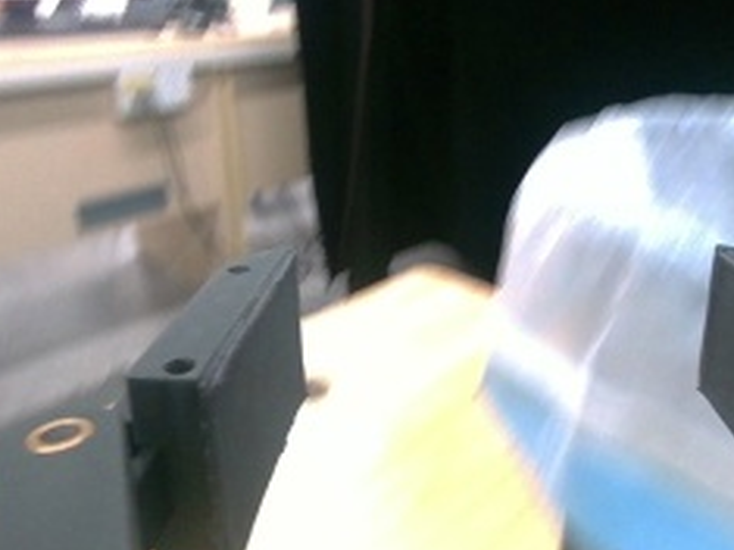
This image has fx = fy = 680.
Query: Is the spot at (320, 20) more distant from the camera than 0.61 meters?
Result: Yes
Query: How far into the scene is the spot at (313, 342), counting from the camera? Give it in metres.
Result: 0.6 meters
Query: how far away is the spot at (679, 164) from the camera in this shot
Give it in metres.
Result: 0.3 meters
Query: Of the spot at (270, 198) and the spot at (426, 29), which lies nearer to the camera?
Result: The spot at (426, 29)
